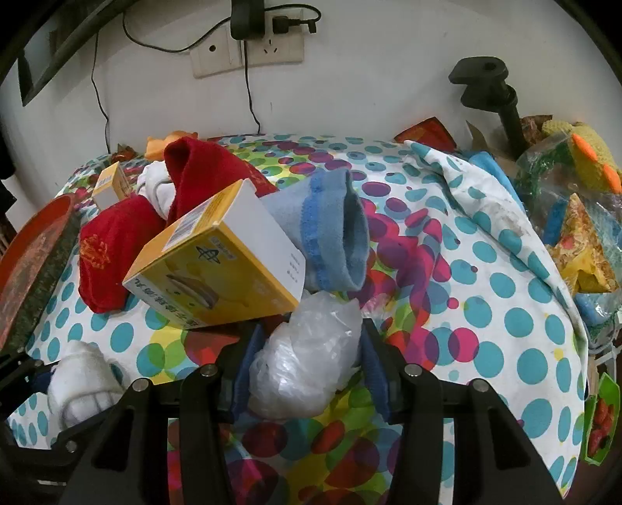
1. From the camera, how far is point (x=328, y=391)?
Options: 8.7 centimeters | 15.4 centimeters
8.7 centimeters
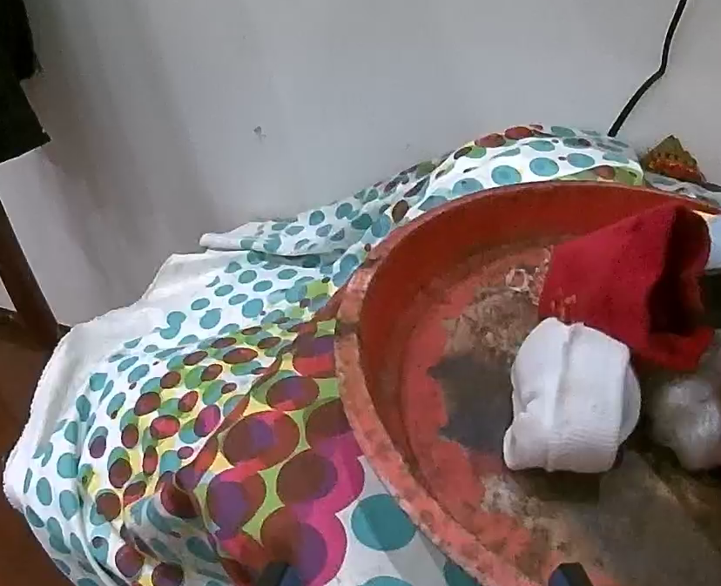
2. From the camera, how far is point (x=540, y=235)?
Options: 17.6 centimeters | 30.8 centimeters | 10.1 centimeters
30.8 centimeters
